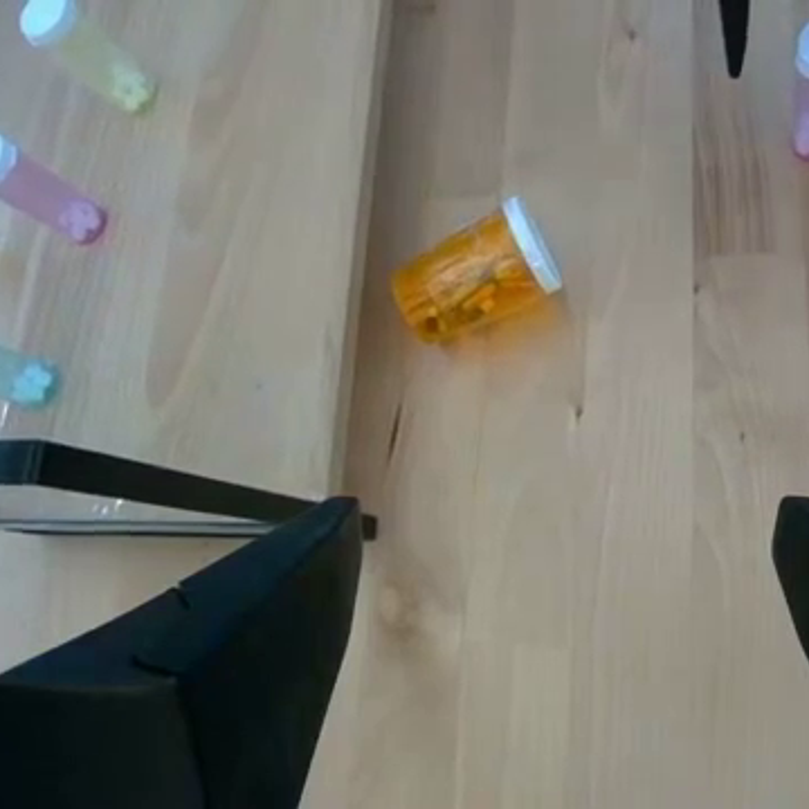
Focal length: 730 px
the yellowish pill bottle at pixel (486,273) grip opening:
4 centimeters.
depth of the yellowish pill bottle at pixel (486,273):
31 centimeters.
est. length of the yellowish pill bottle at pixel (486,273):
7 centimeters.
